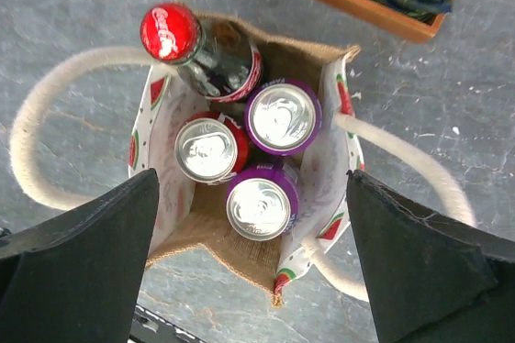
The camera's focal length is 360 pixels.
* **the bag at 192,218 observed depth:** 0.39 metres
* **the red can at 212,142 span across:** 0.06 metres
* **the purple can at 284,112 est. width:** 0.06 metres
* **deeper of the dark bottle and the red can at 212,142:** the red can
